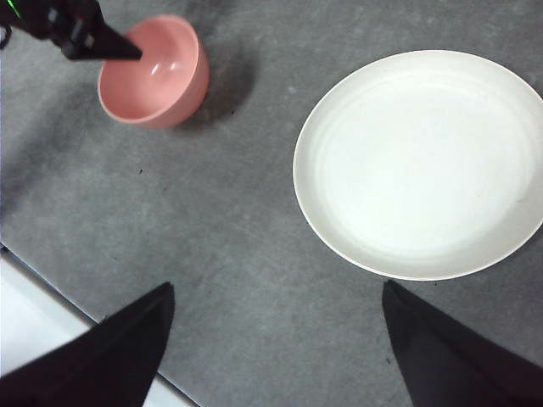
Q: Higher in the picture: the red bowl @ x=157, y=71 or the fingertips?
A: the red bowl @ x=157, y=71
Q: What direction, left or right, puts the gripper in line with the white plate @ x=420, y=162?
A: right
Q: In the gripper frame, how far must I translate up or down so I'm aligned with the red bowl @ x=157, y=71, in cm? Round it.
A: 5 cm up
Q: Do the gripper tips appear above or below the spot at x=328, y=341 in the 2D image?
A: above
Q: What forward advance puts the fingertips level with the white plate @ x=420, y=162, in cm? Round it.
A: 21 cm
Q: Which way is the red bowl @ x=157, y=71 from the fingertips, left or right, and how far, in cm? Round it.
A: 14 cm left
